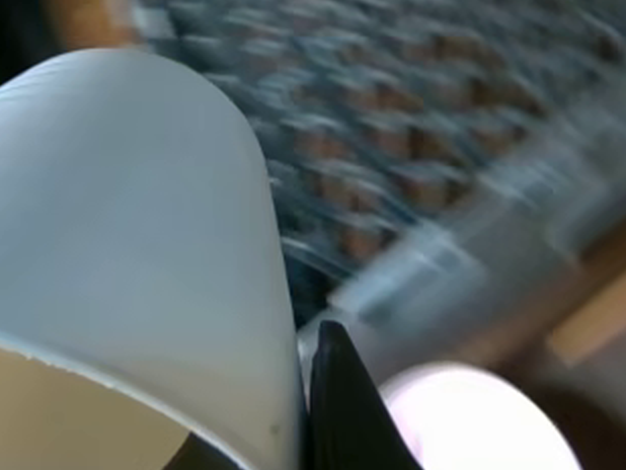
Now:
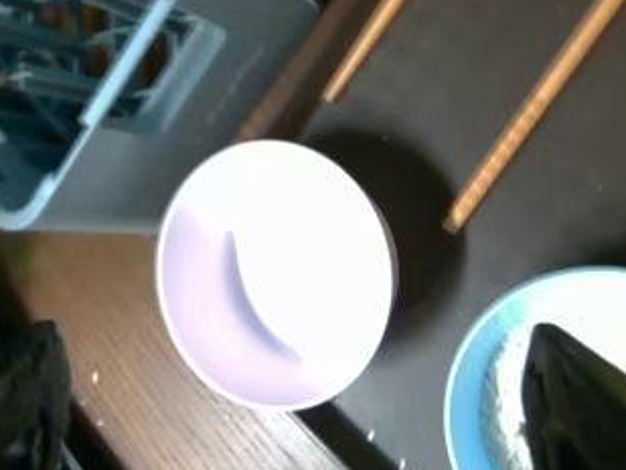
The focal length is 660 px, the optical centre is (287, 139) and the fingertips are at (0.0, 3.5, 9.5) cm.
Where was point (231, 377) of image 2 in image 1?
out of view
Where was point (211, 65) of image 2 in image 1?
[461, 295]
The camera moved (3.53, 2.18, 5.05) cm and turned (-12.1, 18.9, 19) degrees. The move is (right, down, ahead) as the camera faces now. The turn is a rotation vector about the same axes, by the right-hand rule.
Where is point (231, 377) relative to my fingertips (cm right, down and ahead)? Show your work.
Match in image 1: out of view, so can't triangulate
Estimated depth ≈ 31.1 cm
Right of the camera = (x - centre x) · depth / focal length = (231 - 287) · 31.1 / 660 = -2.6 cm
Down from the camera = (y - centre y) · depth / focal length = (377 - 139) · 31.1 / 660 = 11.2 cm
Offset = (right, down, depth) - fingertips = (-2.6, 11.2, 31.1) - (0.0, 3.5, 9.5) = (-2.6, 7.7, 21.6) cm
Between the fingers? no
